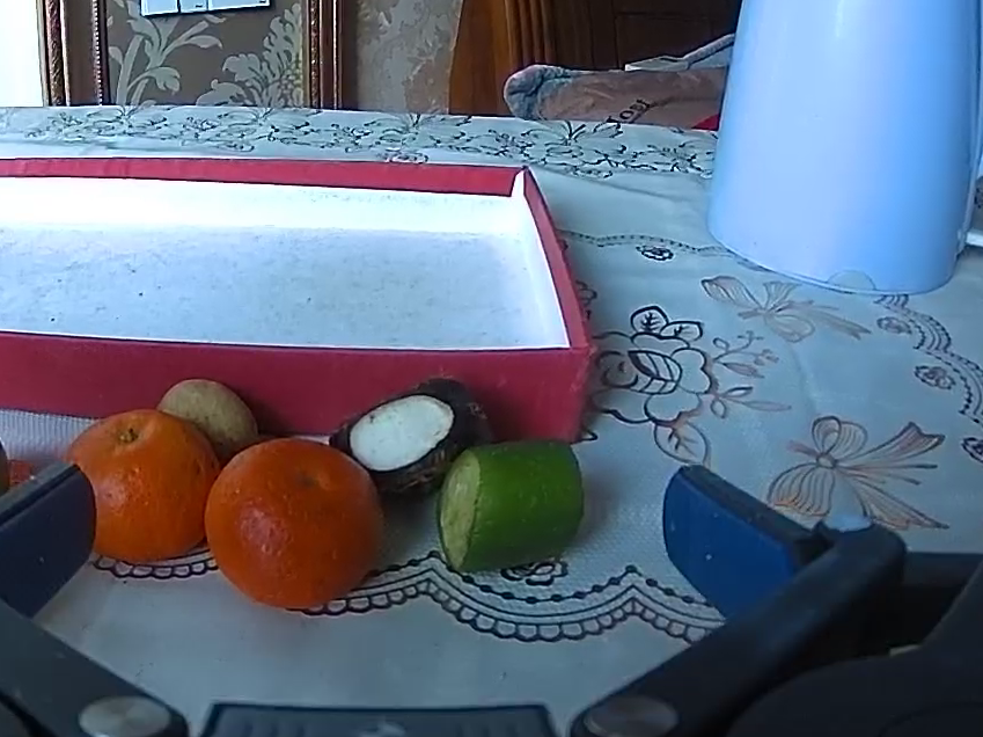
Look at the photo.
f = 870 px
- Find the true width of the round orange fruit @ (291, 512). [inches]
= 1.6
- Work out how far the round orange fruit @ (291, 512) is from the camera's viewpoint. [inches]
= 7.5
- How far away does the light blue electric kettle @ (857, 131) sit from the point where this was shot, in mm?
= 361
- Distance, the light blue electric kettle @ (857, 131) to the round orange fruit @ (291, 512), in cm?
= 32.2
